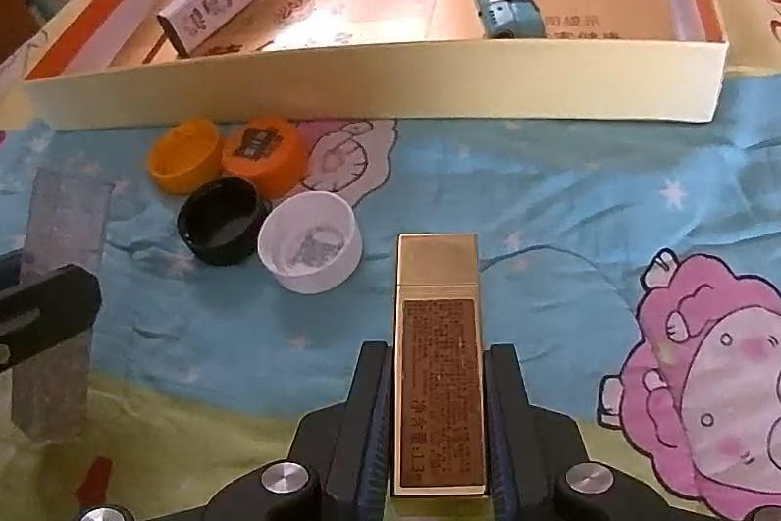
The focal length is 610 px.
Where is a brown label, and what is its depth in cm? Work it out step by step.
Location: (436, 375)
Edges: (399, 394), (480, 394)
Span in pixels = 480 − 399 = 81 px
Actual span ≈ 1.4 cm
Distance from the camera = focal length × actual span ÷ span in pixels = 610 × 1.4 ÷ 81 = 10.5 cm
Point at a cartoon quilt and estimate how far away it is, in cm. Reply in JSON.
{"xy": [749, 220], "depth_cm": 16.6}
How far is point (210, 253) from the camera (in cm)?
18.1
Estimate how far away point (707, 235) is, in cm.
16.5
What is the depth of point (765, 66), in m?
0.21
